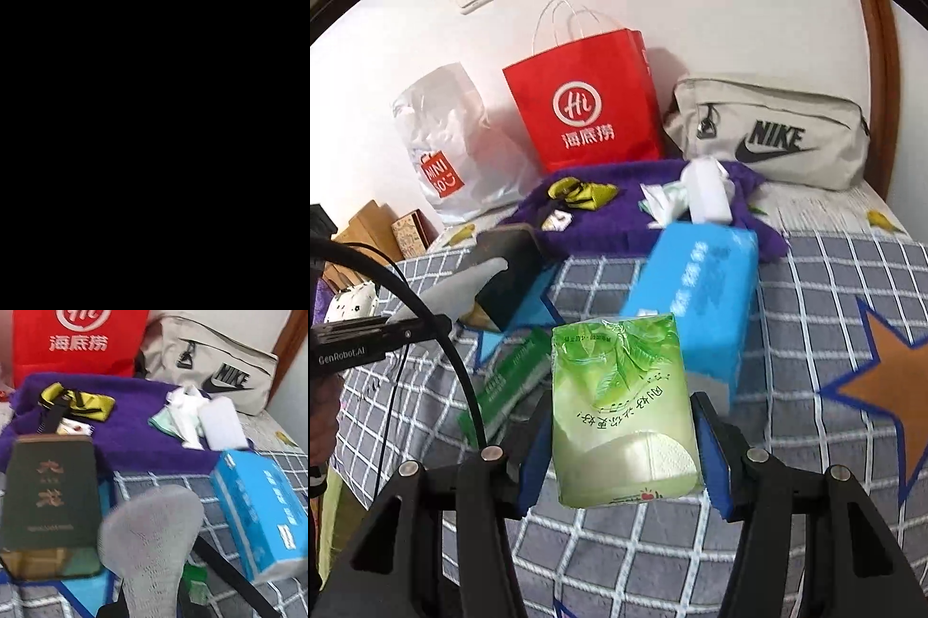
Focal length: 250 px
Question: farther from camera: the grey sock at [152, 541] than the spot at [16, 566]?
A) No
B) Yes
Answer: A

Question: Tell me how far into the scene the spot at [144, 423] sits, measured from the camera.
A) 25.0 centimeters
B) 37.7 centimeters
C) 57.0 centimeters
Answer: B

Question: What distance is the spot at [81, 514] from the camera at?
A) 16.3 centimeters
B) 10.1 centimeters
Answer: A

Question: Tell me the distance from the viewpoint to the spot at [164, 438].
A) 92.5 centimeters
B) 22.6 centimeters
C) 57.8 centimeters
D) 36.1 centimeters
Answer: D

Question: What's the distance from my viewpoint to the spot at [80, 414]?
A) 32.9 centimeters
B) 69.0 centimeters
Answer: A

Question: Is the spot at [257, 565] at less than 9 centimeters from the camera?
A) No
B) Yes
Answer: A

Question: Quick one: depth of the spot at [186, 439]?
A) 70.9 centimeters
B) 16.3 centimeters
C) 7.8 centimeters
D) 33.9 centimeters
Answer: D

